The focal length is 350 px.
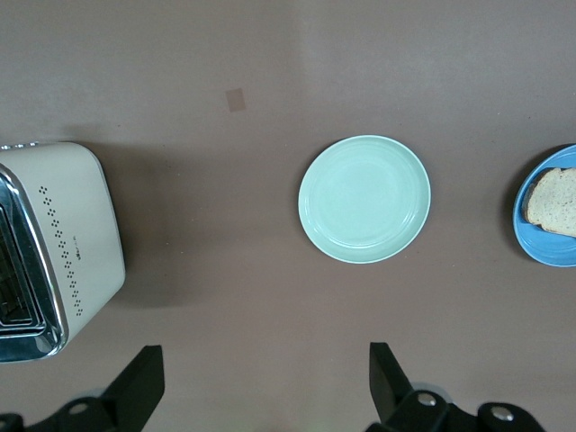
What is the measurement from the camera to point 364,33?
476 mm

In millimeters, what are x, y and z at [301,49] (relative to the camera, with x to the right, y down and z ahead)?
(15, -236, 482)

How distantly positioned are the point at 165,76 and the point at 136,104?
6.0 cm

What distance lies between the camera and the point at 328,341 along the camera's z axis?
2.053ft

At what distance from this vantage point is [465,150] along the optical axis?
52.4 centimetres

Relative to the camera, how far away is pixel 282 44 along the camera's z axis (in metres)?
0.480

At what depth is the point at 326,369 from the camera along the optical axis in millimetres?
644

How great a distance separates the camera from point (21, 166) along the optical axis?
1.230ft

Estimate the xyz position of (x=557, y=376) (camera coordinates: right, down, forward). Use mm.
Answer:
(500, 294, 650)

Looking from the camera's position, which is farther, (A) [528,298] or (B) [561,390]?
(B) [561,390]

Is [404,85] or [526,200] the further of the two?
[526,200]

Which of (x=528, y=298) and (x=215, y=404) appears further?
(x=215, y=404)

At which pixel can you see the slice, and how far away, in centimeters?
[553,200], 52.6 centimeters

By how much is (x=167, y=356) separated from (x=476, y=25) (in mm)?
724

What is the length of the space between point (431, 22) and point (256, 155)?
304mm

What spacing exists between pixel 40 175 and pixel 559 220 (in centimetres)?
71.4

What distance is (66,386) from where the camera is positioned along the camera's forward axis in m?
0.655

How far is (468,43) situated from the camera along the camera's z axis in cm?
48.0
